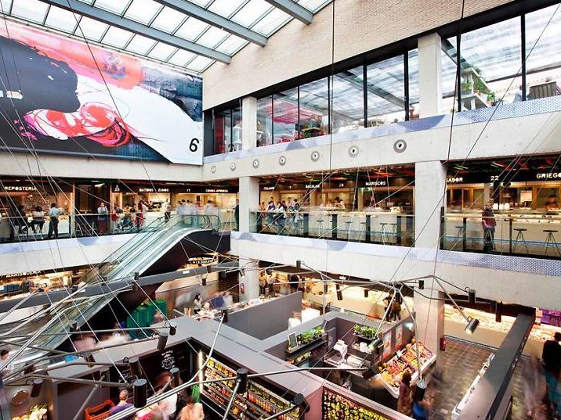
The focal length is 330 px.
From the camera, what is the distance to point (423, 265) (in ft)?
32.3

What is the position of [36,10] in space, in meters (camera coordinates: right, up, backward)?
(-10.04, 8.23, -13.58)

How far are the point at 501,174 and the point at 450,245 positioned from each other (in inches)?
139

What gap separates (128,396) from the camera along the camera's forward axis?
21.8 feet

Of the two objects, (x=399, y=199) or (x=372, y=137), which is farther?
(x=399, y=199)

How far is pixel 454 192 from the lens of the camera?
1375 centimetres

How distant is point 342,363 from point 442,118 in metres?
7.67

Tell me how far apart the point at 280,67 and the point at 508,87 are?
9256 millimetres

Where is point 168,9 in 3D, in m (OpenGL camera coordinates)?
(-4.74, 8.53, -13.93)

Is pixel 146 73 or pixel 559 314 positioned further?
pixel 146 73

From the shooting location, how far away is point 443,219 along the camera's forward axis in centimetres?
946

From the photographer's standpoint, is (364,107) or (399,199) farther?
(399,199)

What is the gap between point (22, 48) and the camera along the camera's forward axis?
45.1ft

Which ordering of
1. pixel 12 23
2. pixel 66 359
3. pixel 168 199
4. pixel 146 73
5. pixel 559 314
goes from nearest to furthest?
pixel 66 359 < pixel 559 314 < pixel 12 23 < pixel 146 73 < pixel 168 199

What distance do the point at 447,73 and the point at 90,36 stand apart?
15662 millimetres

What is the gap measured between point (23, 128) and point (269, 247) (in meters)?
11.5

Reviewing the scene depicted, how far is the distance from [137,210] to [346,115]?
451 inches

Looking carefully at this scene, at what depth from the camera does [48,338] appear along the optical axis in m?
8.56

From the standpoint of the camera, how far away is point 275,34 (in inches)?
601

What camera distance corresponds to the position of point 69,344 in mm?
10062

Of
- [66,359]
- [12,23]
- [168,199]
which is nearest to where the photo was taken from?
[66,359]

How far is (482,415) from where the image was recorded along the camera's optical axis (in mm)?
4632

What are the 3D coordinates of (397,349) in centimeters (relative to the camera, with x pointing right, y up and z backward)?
(338, -402, -944)
